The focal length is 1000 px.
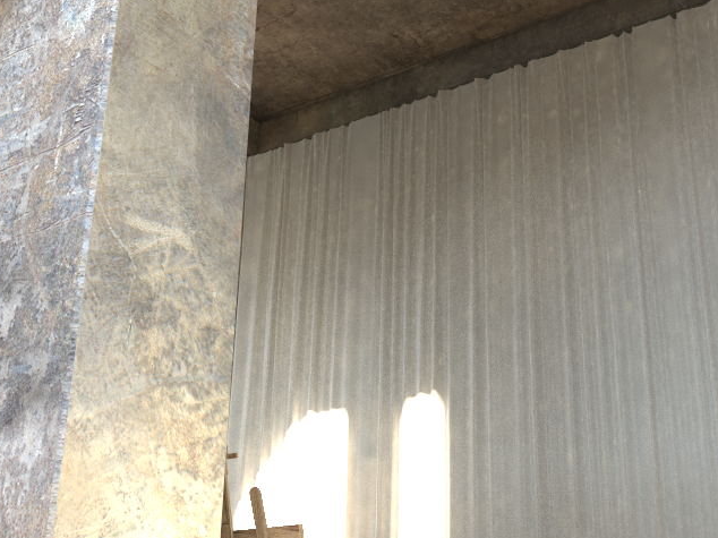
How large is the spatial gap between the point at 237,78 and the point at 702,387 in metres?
7.96

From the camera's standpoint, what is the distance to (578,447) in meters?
10.8

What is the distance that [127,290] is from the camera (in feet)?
9.52

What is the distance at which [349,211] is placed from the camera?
1402 centimetres

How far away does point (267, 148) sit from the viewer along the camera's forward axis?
15677 mm

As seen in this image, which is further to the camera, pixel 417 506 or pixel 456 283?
pixel 456 283

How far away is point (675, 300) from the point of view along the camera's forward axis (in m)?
10.7

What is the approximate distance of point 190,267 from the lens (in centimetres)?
314

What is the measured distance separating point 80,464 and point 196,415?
46cm

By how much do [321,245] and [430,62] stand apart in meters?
3.01

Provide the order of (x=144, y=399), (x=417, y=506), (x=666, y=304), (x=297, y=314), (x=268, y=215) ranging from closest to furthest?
1. (x=144, y=399)
2. (x=666, y=304)
3. (x=417, y=506)
4. (x=297, y=314)
5. (x=268, y=215)

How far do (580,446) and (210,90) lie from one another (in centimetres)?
834

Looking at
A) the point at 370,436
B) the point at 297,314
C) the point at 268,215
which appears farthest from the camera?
the point at 268,215

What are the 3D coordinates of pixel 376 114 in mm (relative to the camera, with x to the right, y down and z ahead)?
(262, -2165, 14312)

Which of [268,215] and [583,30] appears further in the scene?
[268,215]

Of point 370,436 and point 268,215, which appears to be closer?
point 370,436

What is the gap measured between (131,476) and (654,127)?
999cm

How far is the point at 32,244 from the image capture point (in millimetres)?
2964

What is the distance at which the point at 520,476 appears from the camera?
1104 centimetres

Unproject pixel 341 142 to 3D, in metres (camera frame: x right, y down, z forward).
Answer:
(-0.24, -1.81, 14.55)

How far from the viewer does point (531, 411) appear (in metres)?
11.3

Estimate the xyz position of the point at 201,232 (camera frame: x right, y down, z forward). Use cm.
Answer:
(-50, -11, 321)

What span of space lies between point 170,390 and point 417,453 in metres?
9.28
